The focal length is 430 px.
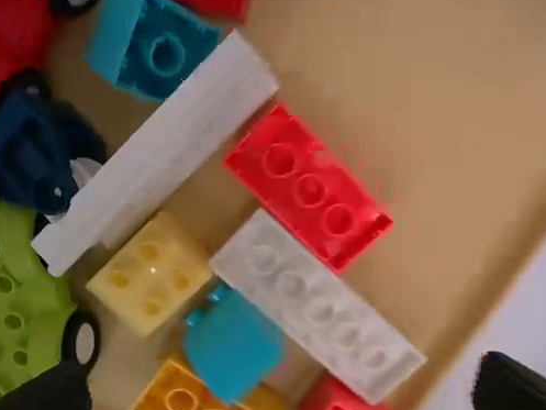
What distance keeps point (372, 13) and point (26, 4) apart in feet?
0.406

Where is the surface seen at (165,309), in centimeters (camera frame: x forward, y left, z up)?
(17.5, 4.4, -4.3)

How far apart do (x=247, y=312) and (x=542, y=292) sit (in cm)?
13.3

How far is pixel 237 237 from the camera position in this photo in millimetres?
173

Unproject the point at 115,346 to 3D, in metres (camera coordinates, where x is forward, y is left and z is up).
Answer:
(0.199, 0.074, -0.067)

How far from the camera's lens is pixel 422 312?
0.623ft

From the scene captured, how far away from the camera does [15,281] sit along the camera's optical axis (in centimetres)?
17.0

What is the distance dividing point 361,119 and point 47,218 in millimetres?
125

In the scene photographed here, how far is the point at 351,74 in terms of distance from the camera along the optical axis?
17.2cm

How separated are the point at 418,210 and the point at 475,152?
33mm

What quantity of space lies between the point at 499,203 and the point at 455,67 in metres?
0.060

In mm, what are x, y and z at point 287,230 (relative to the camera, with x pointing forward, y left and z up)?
(173, -6, -10)

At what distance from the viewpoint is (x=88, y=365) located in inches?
7.55

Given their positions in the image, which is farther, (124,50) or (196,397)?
(196,397)

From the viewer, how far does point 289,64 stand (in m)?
0.173

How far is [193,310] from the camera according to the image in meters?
0.190

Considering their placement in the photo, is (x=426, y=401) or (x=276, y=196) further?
(x=426, y=401)

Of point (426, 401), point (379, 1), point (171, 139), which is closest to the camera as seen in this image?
point (171, 139)

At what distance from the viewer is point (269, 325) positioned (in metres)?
0.175

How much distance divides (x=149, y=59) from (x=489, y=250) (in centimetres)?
15.7

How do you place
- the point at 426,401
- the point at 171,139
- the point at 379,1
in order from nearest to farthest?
the point at 171,139 < the point at 379,1 < the point at 426,401

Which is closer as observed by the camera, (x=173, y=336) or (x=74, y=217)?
(x=74, y=217)

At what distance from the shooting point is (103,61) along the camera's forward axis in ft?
0.496
